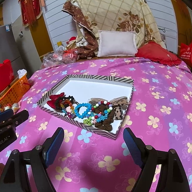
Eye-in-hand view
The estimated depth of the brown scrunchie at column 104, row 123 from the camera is 0.21 m.
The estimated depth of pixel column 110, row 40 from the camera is 0.83 m.
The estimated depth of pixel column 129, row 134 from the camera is 0.10 m.
